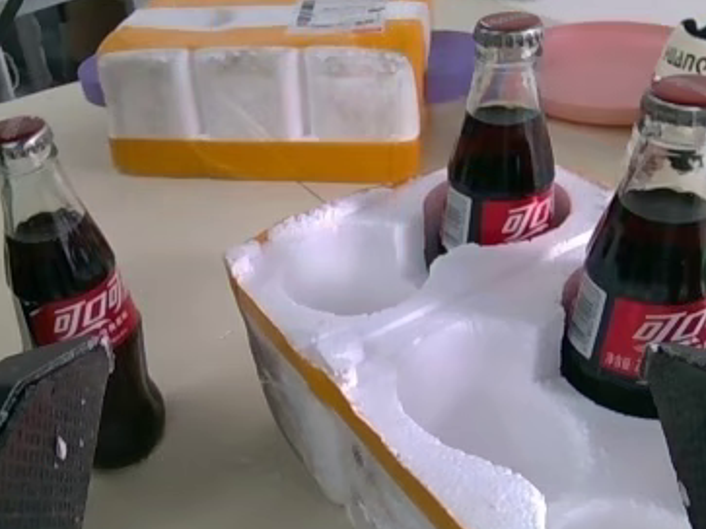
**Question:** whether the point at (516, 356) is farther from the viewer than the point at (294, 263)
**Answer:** No

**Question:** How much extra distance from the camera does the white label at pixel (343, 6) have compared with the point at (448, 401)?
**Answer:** 32.8cm

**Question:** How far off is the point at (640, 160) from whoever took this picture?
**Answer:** 27.2cm

